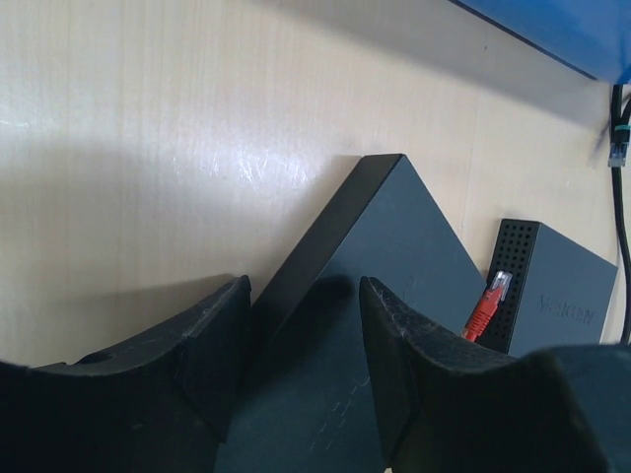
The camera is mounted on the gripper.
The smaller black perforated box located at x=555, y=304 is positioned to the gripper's right.
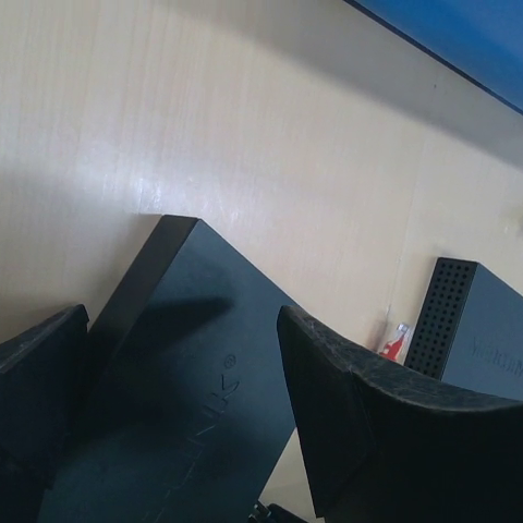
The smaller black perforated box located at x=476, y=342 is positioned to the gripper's right.
